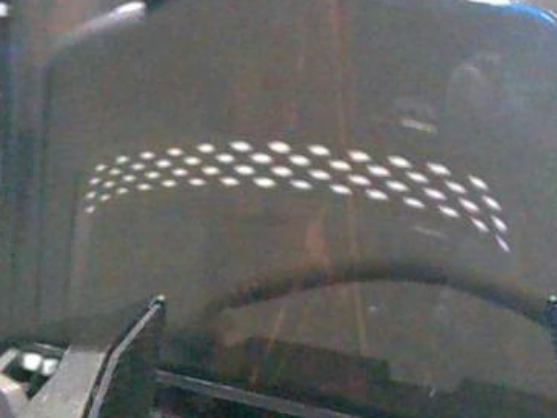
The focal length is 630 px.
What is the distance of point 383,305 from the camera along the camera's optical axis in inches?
12.91

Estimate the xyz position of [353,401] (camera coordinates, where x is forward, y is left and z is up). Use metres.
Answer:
(0.342, -0.042, -0.108)

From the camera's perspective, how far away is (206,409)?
1.282 feet

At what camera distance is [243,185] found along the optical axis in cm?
36.4

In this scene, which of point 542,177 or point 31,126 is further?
point 31,126

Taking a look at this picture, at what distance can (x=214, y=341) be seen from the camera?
1.275 feet

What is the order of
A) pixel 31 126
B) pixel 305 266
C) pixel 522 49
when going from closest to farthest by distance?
pixel 522 49, pixel 305 266, pixel 31 126

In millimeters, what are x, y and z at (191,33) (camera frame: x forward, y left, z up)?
(362, 50, 101)

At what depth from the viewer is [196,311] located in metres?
0.395

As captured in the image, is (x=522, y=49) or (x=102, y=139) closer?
(x=522, y=49)

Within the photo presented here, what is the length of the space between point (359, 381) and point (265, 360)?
0.061 metres

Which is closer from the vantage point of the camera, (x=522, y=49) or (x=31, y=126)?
(x=522, y=49)

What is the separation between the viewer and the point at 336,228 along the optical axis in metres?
0.336

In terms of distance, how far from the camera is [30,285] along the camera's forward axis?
0.457 metres

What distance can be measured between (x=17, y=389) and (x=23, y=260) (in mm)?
92

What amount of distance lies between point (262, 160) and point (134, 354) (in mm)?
267

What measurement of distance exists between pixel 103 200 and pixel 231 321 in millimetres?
124

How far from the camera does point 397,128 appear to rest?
309mm

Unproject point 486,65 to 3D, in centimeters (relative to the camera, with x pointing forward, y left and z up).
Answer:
(28.4, -9.5, 6.5)

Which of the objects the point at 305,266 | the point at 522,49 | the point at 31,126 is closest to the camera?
the point at 522,49

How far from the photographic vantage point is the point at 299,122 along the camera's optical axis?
338mm

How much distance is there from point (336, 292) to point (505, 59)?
0.483ft

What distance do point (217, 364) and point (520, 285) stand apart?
19.2 centimetres
